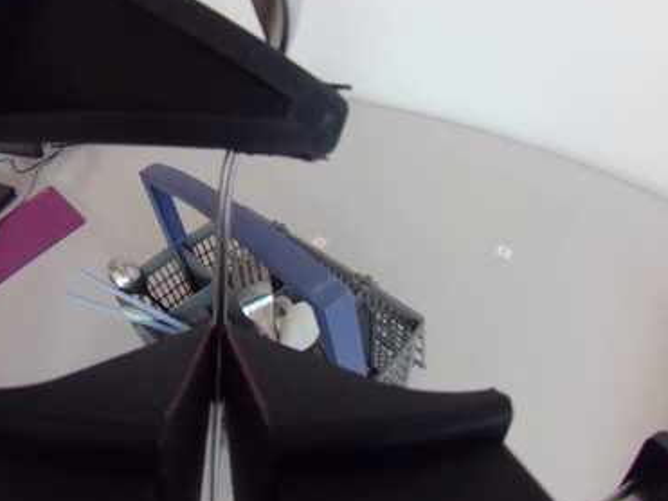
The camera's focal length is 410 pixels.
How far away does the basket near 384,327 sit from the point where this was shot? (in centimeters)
30.0 centimeters.
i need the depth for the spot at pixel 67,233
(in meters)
0.590 meters.
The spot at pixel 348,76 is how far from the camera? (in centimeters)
80.9 centimeters.
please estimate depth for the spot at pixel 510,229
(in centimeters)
49.9 centimeters.
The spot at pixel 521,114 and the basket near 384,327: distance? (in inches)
20.3 inches.
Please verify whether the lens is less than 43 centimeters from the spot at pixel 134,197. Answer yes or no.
No.
